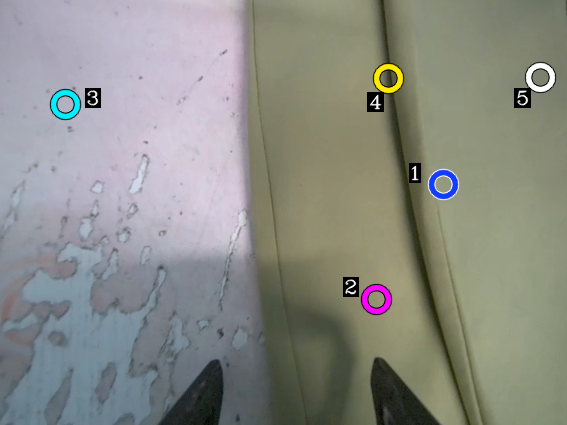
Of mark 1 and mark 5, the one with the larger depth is mark 5.
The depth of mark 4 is 12.2 cm.
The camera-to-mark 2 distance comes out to 10.3 cm.
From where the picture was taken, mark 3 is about 10.3 cm away.
